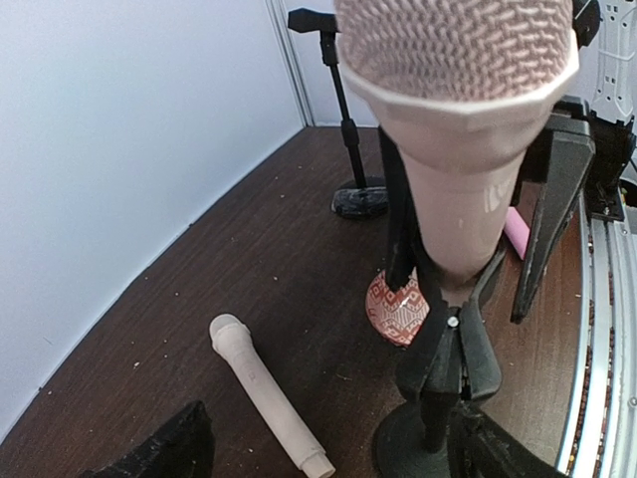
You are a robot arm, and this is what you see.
Would the hand remain short of the cream microphone at pixel x=267, y=396 following a 40 centimeters forward move along its axis? Yes or no?

No.

I need to center on the cream microphone at pixel x=267, y=396. Shift left or right?

left

